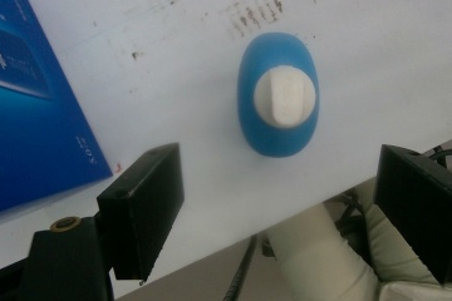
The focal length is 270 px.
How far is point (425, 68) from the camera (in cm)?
33.4
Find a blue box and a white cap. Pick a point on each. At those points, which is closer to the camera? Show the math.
Blue box: pixel (44, 154), depth ~ 23.6 cm
White cap: pixel (284, 90), depth ~ 13.6 cm
Compare the depths: 13.6 < 23.6
Closer to the camera: white cap
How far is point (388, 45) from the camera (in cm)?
33.1
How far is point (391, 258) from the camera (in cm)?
50.2
